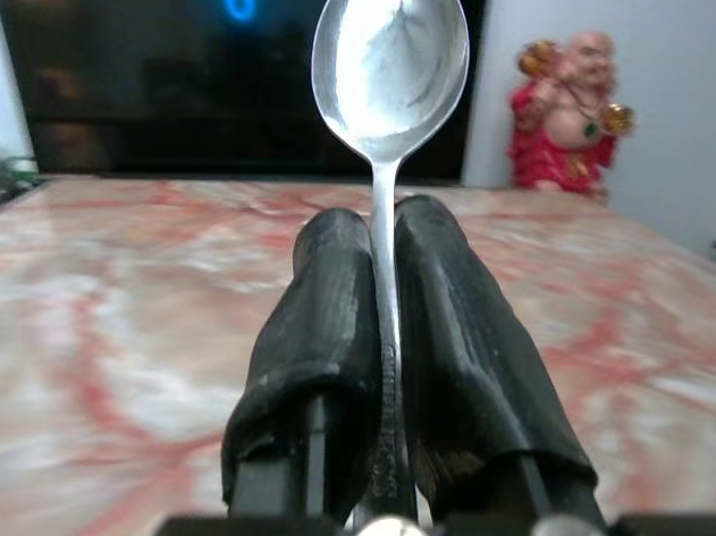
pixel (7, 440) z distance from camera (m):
0.244
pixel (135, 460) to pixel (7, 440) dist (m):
0.073
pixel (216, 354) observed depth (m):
0.323
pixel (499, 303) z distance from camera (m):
0.068
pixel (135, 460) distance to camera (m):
0.237
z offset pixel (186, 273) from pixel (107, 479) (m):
0.209
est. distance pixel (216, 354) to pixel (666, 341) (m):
0.366
